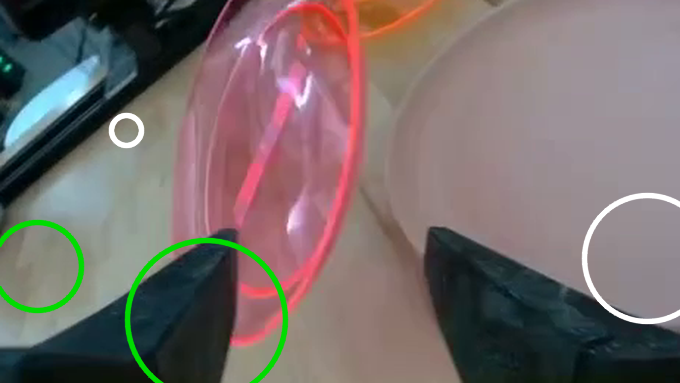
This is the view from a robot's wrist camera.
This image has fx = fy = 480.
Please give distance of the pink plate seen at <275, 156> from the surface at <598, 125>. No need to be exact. 6 inches
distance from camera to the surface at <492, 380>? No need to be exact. 3 inches
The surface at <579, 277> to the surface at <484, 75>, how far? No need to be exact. 5 inches
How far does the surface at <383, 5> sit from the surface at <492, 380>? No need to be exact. 14 inches
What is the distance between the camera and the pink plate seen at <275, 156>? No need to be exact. 7 inches
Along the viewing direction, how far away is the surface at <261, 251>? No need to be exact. 6 inches
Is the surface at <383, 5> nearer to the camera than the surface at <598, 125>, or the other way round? the surface at <598, 125>
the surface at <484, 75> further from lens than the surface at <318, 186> yes
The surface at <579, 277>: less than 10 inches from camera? yes
